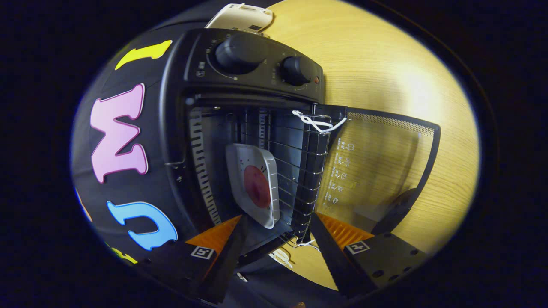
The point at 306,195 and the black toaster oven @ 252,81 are 15 centimetres apart.
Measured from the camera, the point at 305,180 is 16 centimetres away.
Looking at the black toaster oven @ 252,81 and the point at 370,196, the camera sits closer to the black toaster oven @ 252,81.
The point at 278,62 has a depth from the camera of 10 centimetres.
